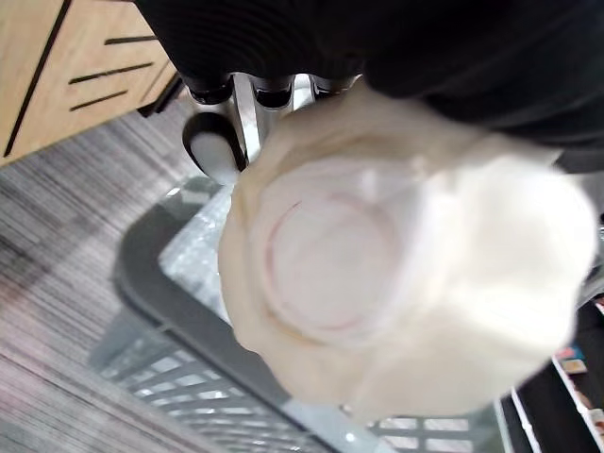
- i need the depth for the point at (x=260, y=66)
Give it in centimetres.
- Its depth is about 7.7 centimetres.
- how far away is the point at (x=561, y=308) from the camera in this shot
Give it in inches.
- 2.7 inches, roughly.
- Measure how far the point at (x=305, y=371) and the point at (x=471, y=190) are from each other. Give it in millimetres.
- Close to 61 millimetres.
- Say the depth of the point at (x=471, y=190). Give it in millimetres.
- 61 millimetres.
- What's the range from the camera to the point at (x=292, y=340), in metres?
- The point at (x=292, y=340) sits about 0.076 metres away.
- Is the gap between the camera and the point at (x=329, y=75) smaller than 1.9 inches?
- No
